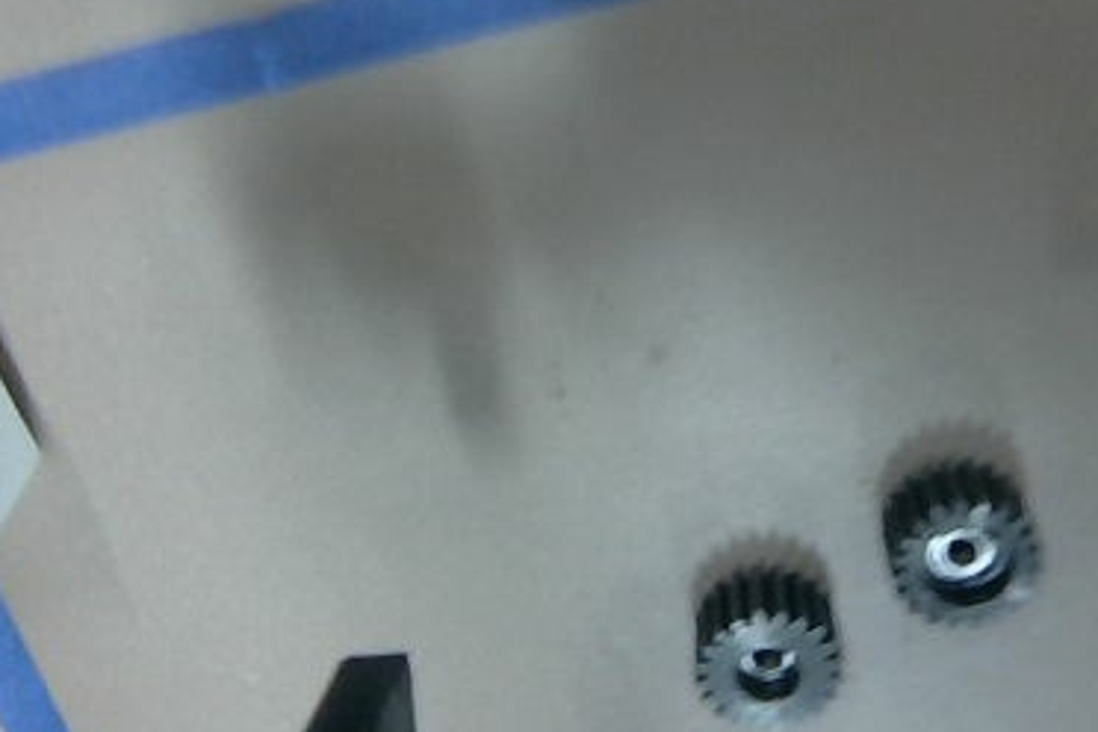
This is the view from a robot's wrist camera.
If the column index for the bearing gear at (765,627) were accidentally copied from the black gear at (957,523), would it be too large or too small, with columns numbered left to right? too large
Always grabbing the rightmost remaining item in view, which of the bearing gear at (765,627) or the black gear at (957,523) gets picked second? the bearing gear
